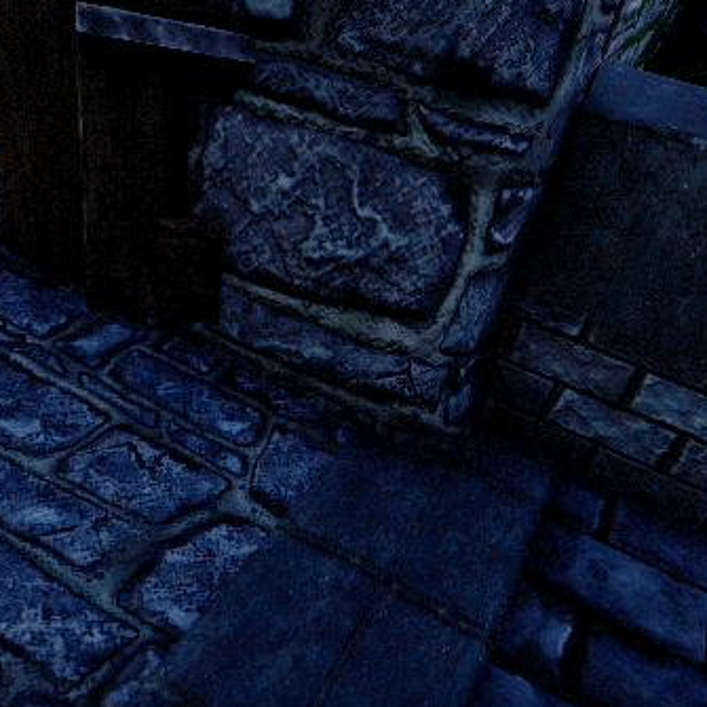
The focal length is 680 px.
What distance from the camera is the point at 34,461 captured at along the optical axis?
1.75m

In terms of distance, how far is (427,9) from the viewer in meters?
1.54

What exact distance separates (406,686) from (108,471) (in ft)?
3.08

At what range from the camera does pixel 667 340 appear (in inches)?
75.9

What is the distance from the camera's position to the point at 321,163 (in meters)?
1.81

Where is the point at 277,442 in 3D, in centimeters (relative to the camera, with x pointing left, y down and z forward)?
(23, 27, 201)

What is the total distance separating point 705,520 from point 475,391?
0.80 m

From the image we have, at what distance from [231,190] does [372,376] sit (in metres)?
0.68

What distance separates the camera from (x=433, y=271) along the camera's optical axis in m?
1.81

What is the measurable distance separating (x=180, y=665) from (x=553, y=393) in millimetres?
1371

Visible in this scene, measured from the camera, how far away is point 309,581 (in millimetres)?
1611

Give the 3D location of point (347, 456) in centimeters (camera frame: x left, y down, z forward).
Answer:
(2, 32, 201)

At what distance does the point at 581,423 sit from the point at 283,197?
1.15m

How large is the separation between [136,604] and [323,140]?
4.02 ft

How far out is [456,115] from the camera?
5.26 ft

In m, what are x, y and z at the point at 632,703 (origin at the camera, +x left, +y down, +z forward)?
(-0.65, 0.83, 1.58)

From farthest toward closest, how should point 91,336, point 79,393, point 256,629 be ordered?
point 91,336 → point 79,393 → point 256,629

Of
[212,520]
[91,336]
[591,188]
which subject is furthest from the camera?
[91,336]

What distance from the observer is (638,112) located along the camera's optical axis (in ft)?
6.04

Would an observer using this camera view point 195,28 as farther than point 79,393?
No

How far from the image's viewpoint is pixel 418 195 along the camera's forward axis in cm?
173

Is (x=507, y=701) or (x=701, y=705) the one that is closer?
(x=507, y=701)
